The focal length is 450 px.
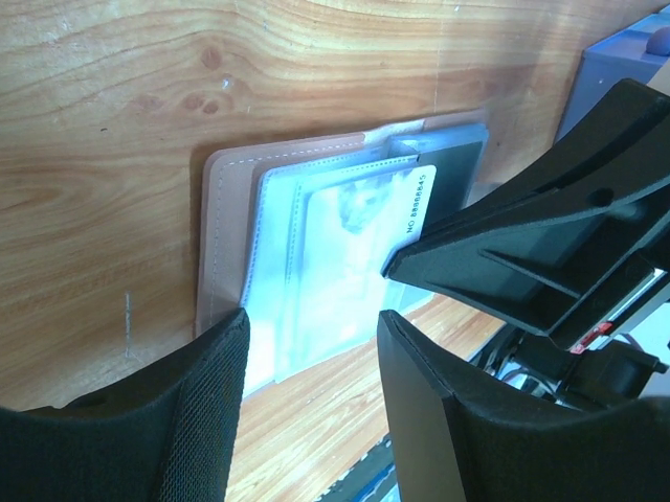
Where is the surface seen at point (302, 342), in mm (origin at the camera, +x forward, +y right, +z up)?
(177, -13, -36)

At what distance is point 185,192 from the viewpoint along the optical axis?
4.50 inches

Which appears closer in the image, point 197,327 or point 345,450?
point 197,327

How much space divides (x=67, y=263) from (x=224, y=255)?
0.143ft

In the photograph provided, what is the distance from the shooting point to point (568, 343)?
196 mm

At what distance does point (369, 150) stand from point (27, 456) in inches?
5.41

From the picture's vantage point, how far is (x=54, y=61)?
0.080m

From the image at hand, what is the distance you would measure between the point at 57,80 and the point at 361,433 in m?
0.285

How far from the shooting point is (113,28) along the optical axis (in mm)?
85

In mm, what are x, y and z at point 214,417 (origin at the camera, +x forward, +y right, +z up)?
(98, -27, -37)

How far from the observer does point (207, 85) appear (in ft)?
0.346

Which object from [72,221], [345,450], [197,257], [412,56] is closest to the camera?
[72,221]

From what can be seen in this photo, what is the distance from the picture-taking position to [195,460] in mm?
84

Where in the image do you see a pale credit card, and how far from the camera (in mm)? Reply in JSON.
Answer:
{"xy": [409, 204], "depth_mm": 172}

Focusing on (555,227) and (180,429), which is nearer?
(180,429)

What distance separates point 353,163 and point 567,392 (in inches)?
18.01

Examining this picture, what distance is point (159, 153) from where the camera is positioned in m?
0.104

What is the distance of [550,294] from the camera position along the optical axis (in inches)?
7.86
